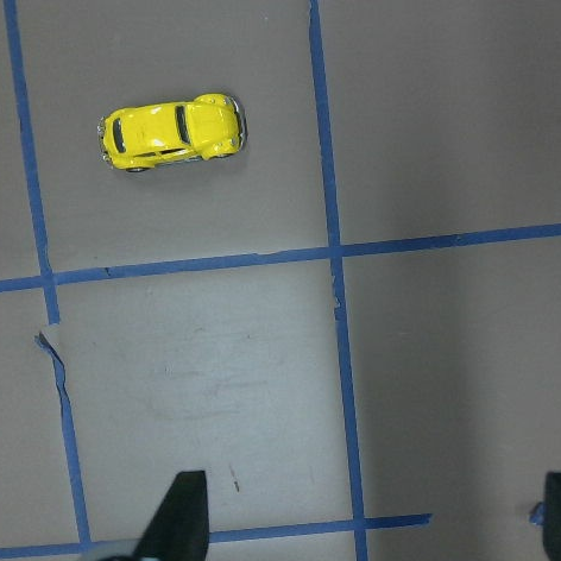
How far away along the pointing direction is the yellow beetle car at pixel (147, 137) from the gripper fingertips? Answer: 27.2 cm.
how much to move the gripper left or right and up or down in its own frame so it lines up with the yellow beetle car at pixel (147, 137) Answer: You'd move 15.1 cm to the left and 14.1 cm up.
